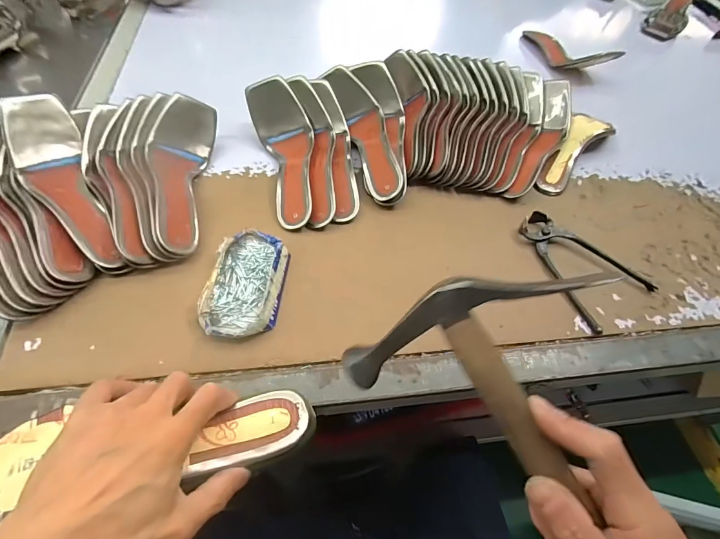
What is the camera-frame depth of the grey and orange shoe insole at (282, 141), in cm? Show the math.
Edges: (266, 78), (305, 225)
Physical size across the view ≈ 21.3 cm
Size in pixels = sqrt((305 - 266)^2 + (225 - 78)^2) = 152 px
Focal length ≈ 370 px
Depth = focal length * physical size / size in pixels = 370 * 21.3 / 152 = 51.8 cm
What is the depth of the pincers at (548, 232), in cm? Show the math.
Edges: (520, 225), (602, 331)
Physical size across the view ≈ 17.4 cm
Size in pixels = sqrt((602 - 520)^2 + (331 - 225)^2) = 134 px
Depth = focal length * physical size / size in pixels = 370 * 17.4 / 134 = 48.0 cm
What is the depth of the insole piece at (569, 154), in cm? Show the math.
Edges: (601, 120), (537, 191)
Physical size across the view ≈ 15.2 cm
Size in pixels = sqrt((601 - 537)^2 + (191 - 120)^2) = 96 px
Depth = focal length * physical size / size in pixels = 370 * 15.2 / 96 = 58.6 cm
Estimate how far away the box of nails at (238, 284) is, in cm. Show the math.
Edges: (243, 230), (243, 338)
Physical size across the view ≈ 12.1 cm
Size in pixels = 338 - 230 = 108 px
Depth = focal length * physical size / size in pixels = 370 * 12.1 / 108 = 41.5 cm
